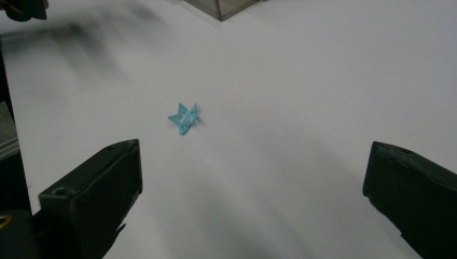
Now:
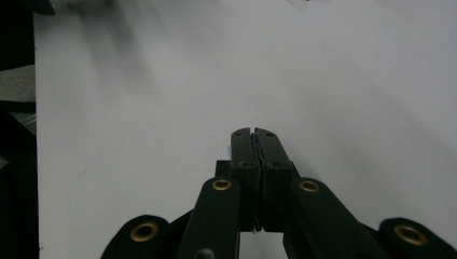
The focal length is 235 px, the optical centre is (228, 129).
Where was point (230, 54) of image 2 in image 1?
[178, 52]
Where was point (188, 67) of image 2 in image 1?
[147, 62]
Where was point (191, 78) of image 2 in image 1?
[150, 68]
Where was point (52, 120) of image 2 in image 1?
[33, 106]
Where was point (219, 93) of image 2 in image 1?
[171, 74]
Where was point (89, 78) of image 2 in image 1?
[66, 76]
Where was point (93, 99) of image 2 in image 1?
[70, 89]
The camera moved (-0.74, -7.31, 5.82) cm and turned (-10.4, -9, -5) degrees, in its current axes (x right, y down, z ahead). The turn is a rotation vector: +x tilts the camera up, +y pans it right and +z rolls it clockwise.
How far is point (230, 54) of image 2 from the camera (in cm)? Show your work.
In image 1: (178, 52)
Lens distortion: small
Without the rotation = (178, 52) rotated by (10.4, 9, 5) degrees = (222, 0)
Disparity in y = 0 - 54 = -54 px
Pixels from centre = 0 - 129 = -129 px
Depth = (focal length × move down - pixels from centre × move ahead) / disparity = (235 × (-7.31) - (-129) × 5.82) / (-54) = (-1717.85 - (-750.78)) / (-54) = -967.07 / (-54) = 17.9 cm
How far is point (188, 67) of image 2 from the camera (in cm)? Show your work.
In image 1: (147, 62)
Lens distortion: small
Without the rotation = (147, 62) rotated by (10.4, 9, 5) degrees = (190, 11)
Disparity in y = 11 - 67 = -56 px
Pixels from centre = 11 - 129 = -118 px
Depth = (focal length × move down - pixels from centre × move ahead) / disparity = (235 × (-7.31) - (-118) × 5.82) / (-56) = (-1717.85 - (-686.76)) / (-56) = -1031.09 / (-56) = 18.4 cm
